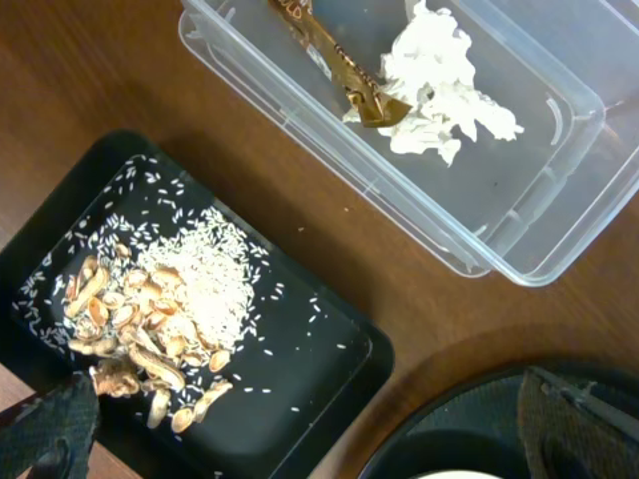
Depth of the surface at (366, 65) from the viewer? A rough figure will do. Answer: 14 in
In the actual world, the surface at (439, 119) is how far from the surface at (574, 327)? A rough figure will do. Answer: 8 in
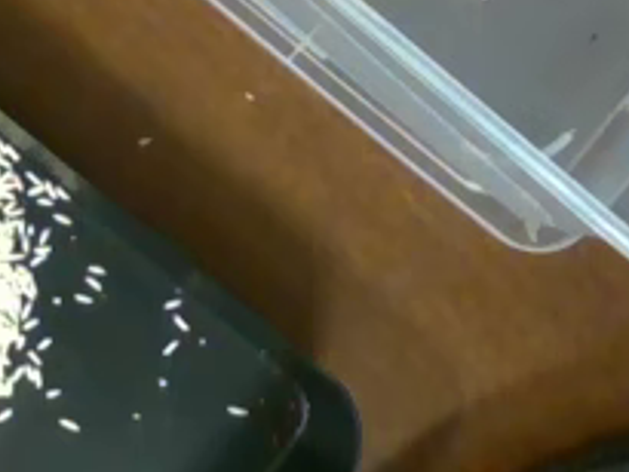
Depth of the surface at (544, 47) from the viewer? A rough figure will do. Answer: 14 in
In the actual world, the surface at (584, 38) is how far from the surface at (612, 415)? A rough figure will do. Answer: 5 in
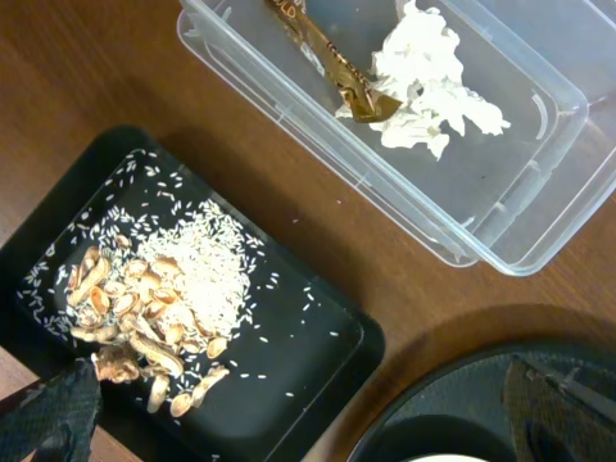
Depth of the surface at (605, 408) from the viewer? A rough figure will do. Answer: 3 in
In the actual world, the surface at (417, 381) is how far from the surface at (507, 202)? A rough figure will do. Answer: 7 in
